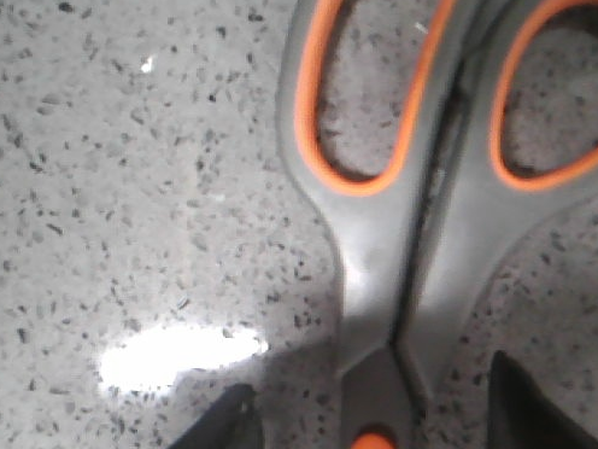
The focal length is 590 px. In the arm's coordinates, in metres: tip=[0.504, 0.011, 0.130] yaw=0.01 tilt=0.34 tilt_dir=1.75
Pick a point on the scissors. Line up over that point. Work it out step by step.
Scissors: at (411, 284)
Going straight down, the gripper lands at: (383, 413)
Offset right in the picture ≈ 0.007 m
Offset up in the picture ≈ 0.027 m
Picture right, in the arm's axes = (cos(yaw), sin(yaw)) = (cos(0.01), sin(0.01)) = (1.000, 0.010)
Picture up, in the arm's axes = (-sin(yaw), cos(yaw)) = (-0.010, 1.000)
Move = offset right · picture right + offset up · picture up = 0.007 · (1.000, 0.010) + 0.027 · (-0.010, 1.000) = (0.007, 0.027) m
Target = tip + move = (0.504, 0.011) + (0.007, 0.027) = (0.511, 0.038) m
Distance to move = √(0.007² + 0.027²) = 0.028 m
Lined up already (within 0.02 m)? 0.028 ≥ 0.02, so no
